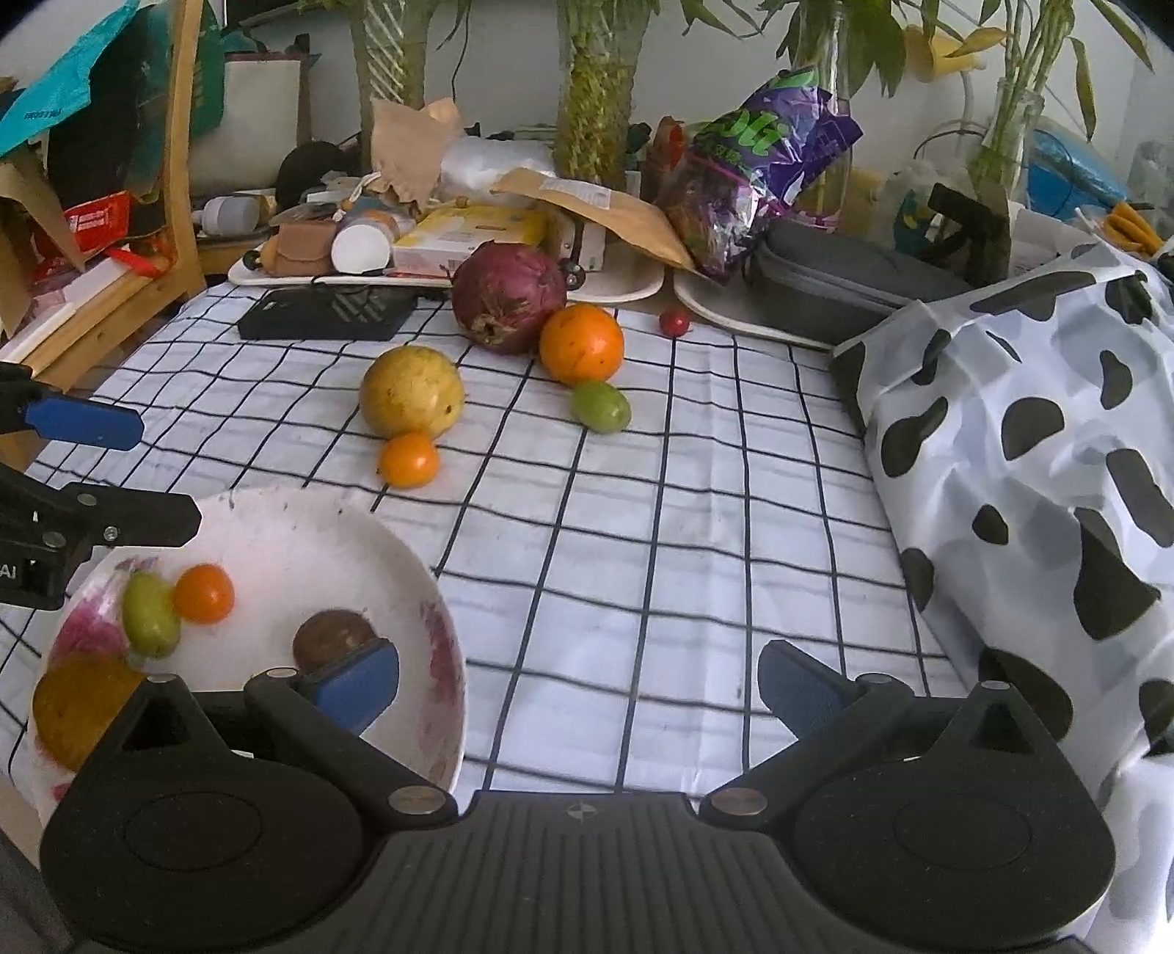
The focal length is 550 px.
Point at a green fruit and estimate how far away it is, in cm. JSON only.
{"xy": [601, 405], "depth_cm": 30.3}
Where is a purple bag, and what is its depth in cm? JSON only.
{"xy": [743, 170], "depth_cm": 37.5}
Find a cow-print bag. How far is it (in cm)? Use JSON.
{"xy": [1012, 412], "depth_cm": 25.2}
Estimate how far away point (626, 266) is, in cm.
46.1
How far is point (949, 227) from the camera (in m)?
0.402
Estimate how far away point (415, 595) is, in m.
0.204
